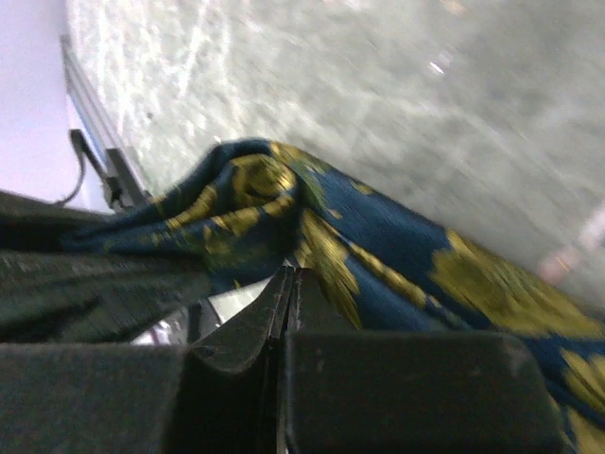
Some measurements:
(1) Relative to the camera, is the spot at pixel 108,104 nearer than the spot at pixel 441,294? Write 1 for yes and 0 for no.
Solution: 0
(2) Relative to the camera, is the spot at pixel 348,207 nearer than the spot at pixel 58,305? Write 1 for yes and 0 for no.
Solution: 0
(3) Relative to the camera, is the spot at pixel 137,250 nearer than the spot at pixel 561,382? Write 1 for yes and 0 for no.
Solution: 0
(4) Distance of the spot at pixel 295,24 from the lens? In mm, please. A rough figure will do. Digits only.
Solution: 136
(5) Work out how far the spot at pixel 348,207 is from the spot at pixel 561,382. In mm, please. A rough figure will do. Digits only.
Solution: 70
